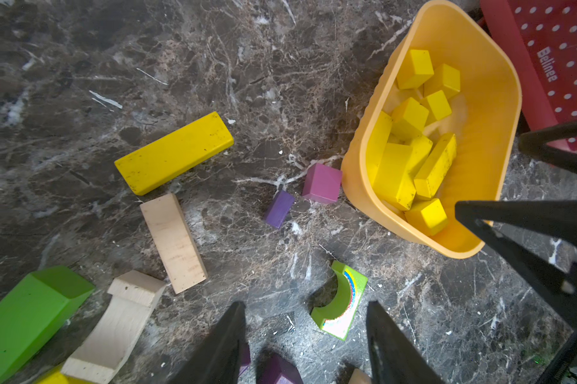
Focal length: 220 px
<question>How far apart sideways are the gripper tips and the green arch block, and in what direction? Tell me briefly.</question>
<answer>Estimate: 35 mm right.</answer>
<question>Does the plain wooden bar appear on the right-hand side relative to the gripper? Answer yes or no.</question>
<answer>No.</answer>
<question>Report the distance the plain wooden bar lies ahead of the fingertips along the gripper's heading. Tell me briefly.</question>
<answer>Around 79 mm to go.</answer>
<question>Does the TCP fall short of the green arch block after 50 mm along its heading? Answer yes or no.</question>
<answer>Yes.</answer>
